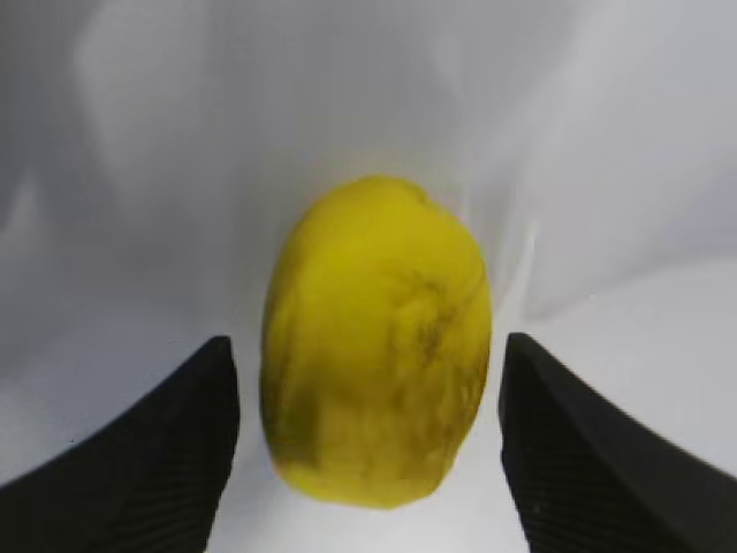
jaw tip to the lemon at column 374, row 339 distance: 25 millimetres.
